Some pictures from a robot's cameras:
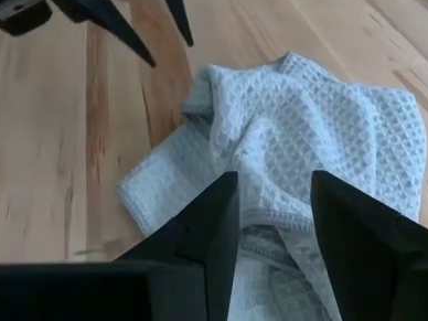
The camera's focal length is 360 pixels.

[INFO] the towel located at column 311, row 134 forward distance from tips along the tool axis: 4.1 inches.
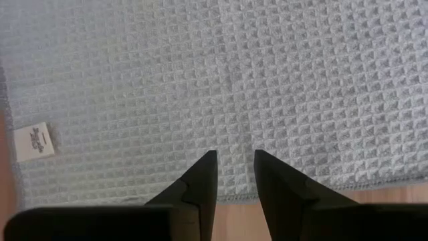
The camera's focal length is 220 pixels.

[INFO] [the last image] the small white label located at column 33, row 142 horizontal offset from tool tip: Left: 5.9 inches.
